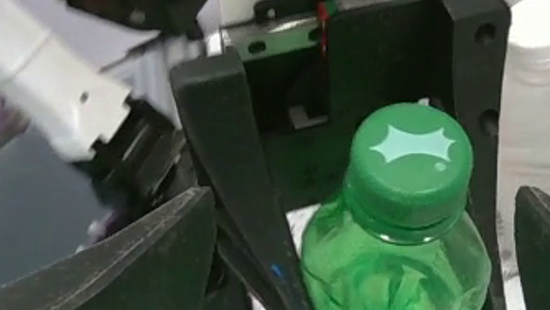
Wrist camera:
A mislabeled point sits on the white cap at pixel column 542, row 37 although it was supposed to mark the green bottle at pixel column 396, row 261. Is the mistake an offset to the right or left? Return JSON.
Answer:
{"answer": "right"}
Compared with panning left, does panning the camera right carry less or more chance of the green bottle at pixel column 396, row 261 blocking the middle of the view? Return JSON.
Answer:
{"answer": "more"}
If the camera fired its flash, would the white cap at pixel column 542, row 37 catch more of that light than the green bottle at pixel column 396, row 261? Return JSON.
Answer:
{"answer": "no"}
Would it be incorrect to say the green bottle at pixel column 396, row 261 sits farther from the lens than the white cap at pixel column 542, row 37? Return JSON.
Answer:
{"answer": "yes"}
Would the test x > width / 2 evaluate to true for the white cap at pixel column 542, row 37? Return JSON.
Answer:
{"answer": "yes"}
